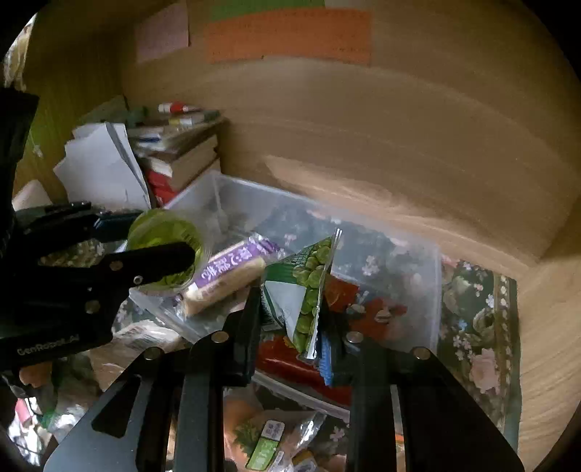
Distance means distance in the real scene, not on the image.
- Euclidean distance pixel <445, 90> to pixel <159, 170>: 0.347 metres
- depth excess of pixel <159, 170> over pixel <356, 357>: 0.189 metres
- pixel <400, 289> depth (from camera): 0.227 metres
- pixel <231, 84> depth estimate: 0.234 metres
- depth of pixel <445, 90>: 0.136 metres
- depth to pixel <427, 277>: 0.164 metres
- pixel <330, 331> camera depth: 0.080 metres
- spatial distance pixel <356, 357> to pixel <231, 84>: 0.309 metres
